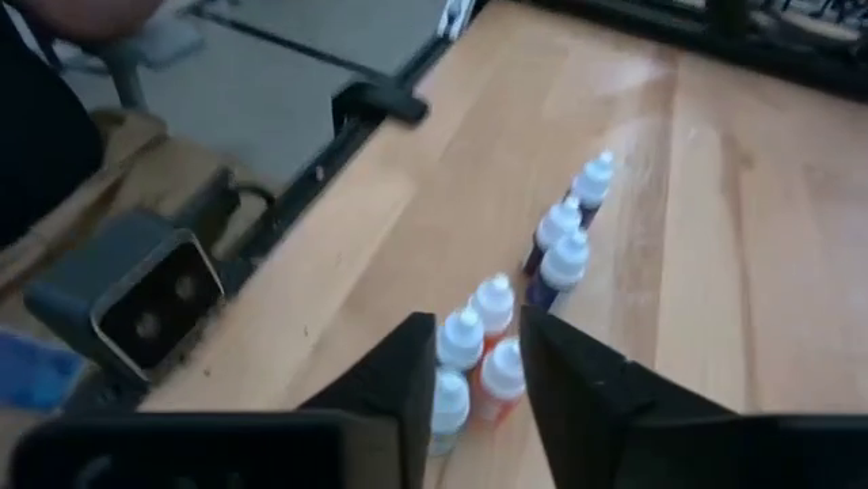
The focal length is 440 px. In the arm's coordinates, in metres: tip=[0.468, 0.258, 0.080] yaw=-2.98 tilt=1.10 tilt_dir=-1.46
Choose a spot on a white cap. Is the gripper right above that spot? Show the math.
White cap: pixel (492, 299)
Where the gripper would land: (458, 388)
Error right in the image ≈ 0.013 m
Error up in the image ≈ 0.031 m
Image right, in the arm's axes = (cos(yaw), sin(yaw)) = (cos(-2.98), sin(-2.98)) = (-0.987, -0.161)
Image up, in the arm's axes = (-sin(yaw), cos(yaw)) = (0.161, -0.987)
Move = error right × image right + error up × image up = 0.013 × (-0.987, -0.161) + 0.031 × (0.161, -0.987) = (-0.008, -0.033) m
Target = tip + move = (0.468, 0.258) + (-0.008, -0.033) = (0.460, 0.225) m
Length of the move = √((-0.008)² + (-0.033)²) = 0.034 m
Lined up (within 0.02 m)? 0.034 ≥ 0.02, so no
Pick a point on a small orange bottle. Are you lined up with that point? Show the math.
Small orange bottle: pixel (498, 375)
Where the gripper would land: (458, 388)
Error right in the image ≈ 0.015 m
Error up in the image ≈ 0.008 m
Image right, in the arm's axes = (cos(yaw), sin(yaw)) = (cos(-2.98), sin(-2.98)) = (-0.987, -0.161)
Image up, in the arm's axes = (-sin(yaw), cos(yaw)) = (0.161, -0.987)
Move = error right × image right + error up × image up = 0.015 × (-0.987, -0.161) + 0.008 × (0.161, -0.987) = (-0.014, -0.010) m
Target = tip + move = (0.468, 0.258) + (-0.014, -0.010) = (0.454, 0.248) m
Length of the move = √((-0.014)² + (-0.010)²) = 0.017 m
Lined up (within 0.02 m)? 0.017 < 0.02, so yes
